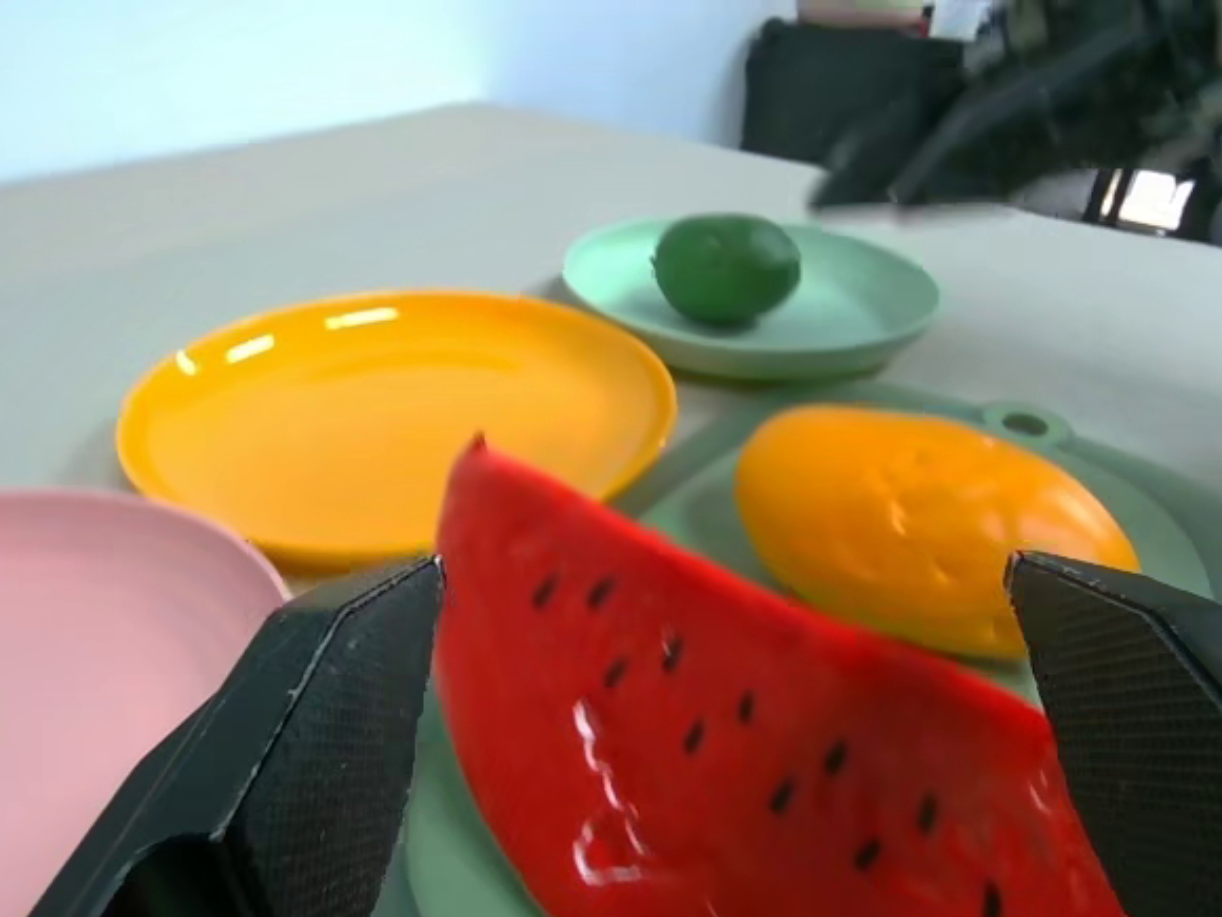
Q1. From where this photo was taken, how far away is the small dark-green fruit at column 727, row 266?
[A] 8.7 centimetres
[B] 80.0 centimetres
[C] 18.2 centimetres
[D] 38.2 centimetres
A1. [D]

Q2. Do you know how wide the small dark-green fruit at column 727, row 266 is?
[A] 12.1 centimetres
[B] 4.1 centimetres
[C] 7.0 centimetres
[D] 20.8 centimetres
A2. [C]

